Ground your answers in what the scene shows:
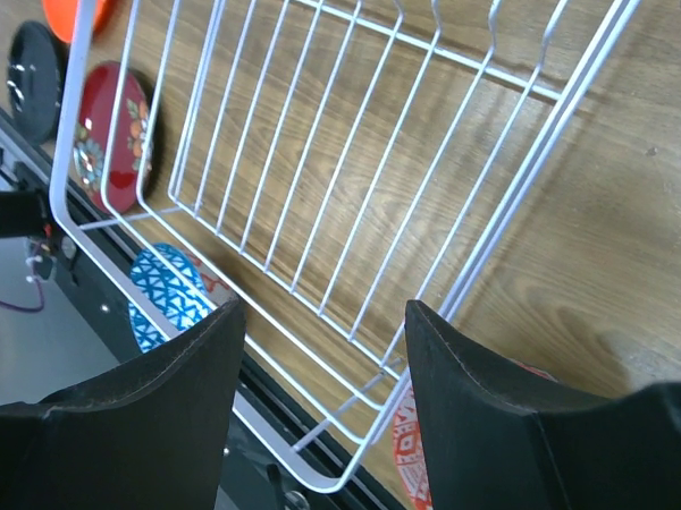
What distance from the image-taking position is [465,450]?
7.6 centimetres

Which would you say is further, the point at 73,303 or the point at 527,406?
the point at 73,303

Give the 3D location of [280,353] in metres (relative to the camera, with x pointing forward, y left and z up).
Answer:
(0.382, 0.051, -0.084)

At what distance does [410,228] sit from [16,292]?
701 millimetres

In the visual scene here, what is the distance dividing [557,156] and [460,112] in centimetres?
6.2

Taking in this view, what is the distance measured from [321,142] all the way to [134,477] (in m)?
0.287

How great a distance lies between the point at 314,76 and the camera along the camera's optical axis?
0.328 meters

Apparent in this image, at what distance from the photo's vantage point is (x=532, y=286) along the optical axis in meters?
0.258

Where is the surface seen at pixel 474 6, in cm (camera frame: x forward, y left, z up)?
(25.8, -7.9, 14.6)

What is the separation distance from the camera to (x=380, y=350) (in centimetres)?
32.4

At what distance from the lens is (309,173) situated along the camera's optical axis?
342 millimetres

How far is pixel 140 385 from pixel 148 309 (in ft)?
0.690

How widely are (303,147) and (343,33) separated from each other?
86mm

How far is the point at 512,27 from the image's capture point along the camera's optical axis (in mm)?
248

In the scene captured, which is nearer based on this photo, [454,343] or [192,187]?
[454,343]

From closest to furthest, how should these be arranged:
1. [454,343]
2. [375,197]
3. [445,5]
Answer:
1. [454,343]
2. [445,5]
3. [375,197]

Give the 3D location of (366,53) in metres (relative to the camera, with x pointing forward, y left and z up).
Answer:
(0.302, -0.017, 0.137)

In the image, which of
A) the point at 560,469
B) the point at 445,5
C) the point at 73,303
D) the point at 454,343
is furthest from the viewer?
the point at 73,303

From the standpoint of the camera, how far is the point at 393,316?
1.028 feet

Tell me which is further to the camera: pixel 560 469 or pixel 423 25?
pixel 423 25

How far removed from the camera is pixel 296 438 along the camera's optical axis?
388mm

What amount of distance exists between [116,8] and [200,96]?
17.3 cm

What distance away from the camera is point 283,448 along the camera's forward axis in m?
0.216
